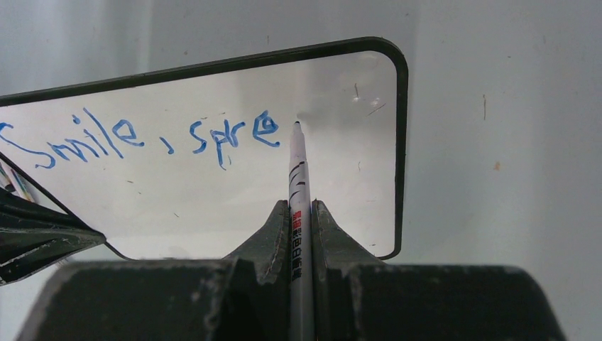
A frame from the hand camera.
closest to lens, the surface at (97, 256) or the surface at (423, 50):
the surface at (423, 50)
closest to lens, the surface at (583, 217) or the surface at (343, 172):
the surface at (343, 172)
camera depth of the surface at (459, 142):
30 cm
